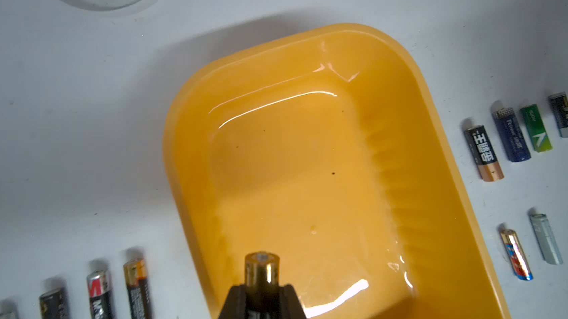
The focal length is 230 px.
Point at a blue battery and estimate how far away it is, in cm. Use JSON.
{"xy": [509, 131], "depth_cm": 21.0}
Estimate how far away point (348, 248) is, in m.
0.193
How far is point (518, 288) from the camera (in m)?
0.210
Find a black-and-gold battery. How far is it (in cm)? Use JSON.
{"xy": [134, 268], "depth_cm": 16.7}
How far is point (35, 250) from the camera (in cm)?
17.2
